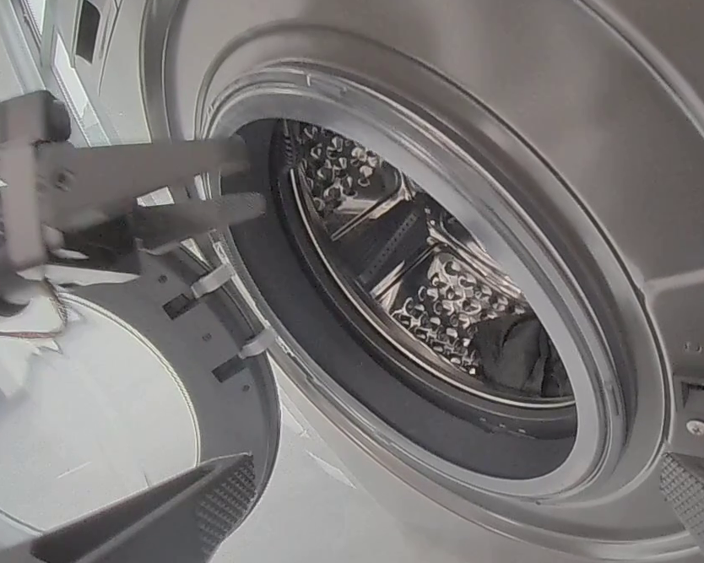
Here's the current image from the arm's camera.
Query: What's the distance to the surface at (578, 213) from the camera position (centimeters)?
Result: 11.8
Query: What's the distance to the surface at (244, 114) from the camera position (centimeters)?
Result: 21.9
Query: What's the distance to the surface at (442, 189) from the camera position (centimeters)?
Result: 14.7
